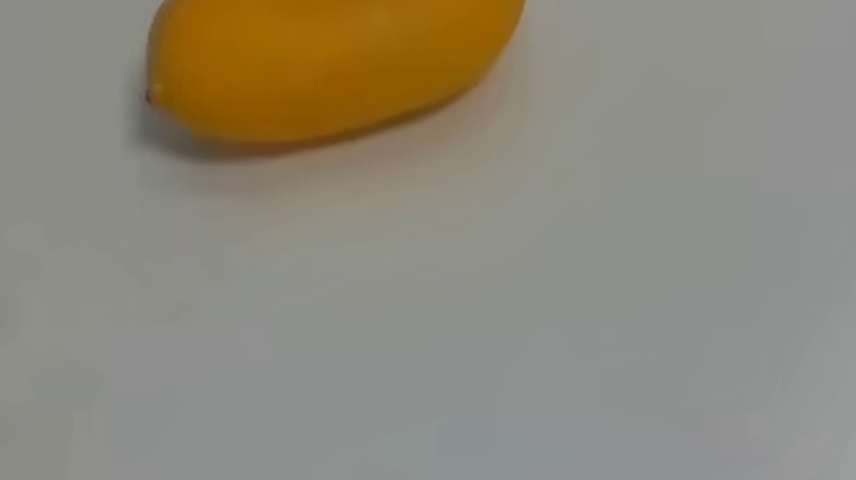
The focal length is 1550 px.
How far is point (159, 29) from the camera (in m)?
0.472
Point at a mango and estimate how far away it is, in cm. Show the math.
Position in the image: (325, 31)
Edges: (150, 46), (519, 17)
Apparent span = √((519 − 150)² + (46 − 17)²) = 370 px
Actual span ≈ 11.4 cm
Depth = focal length × actual span / apparent span = 1550 × 11.4 / 370 = 47.8 cm
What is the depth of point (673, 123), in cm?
50.9
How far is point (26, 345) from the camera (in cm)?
45.6
